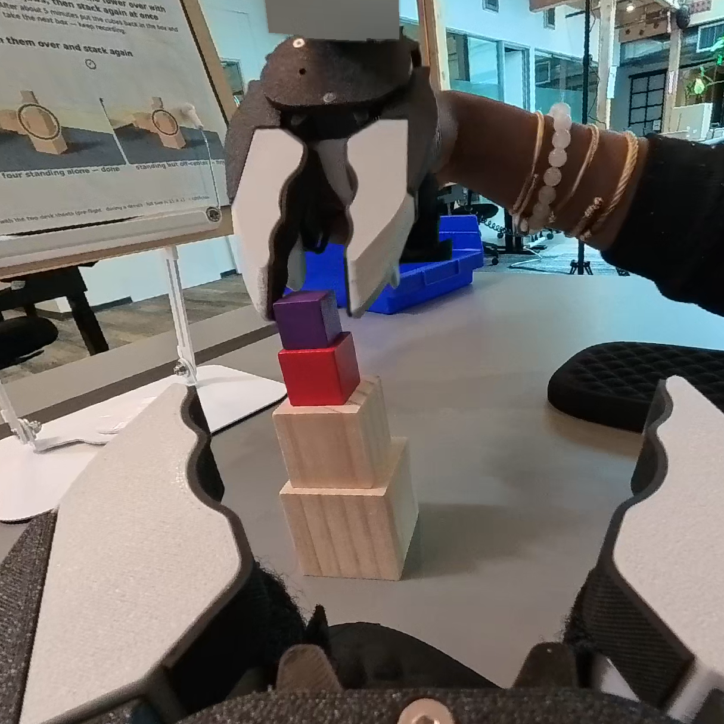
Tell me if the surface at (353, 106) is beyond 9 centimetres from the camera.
Yes
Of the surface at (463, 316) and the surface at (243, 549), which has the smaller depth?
The surface at (243, 549), it seems.
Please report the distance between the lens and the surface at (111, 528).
8.3 centimetres from the camera.
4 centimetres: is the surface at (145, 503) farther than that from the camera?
Yes
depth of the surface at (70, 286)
The camera is 188.7 centimetres from the surface at (70, 286).
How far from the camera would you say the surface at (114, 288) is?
About 475.5 centimetres from the camera.
